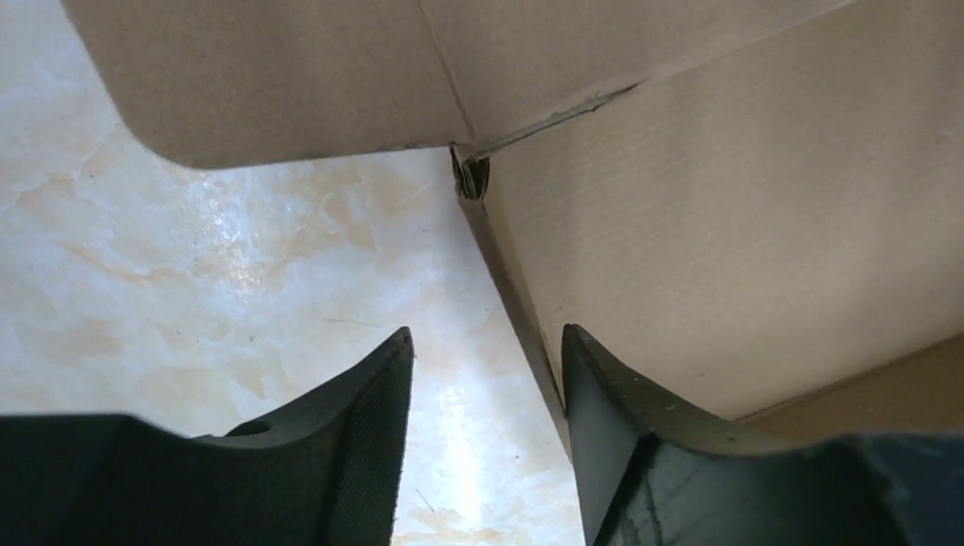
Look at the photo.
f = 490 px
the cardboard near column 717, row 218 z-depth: 187 mm
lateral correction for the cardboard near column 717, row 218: Right
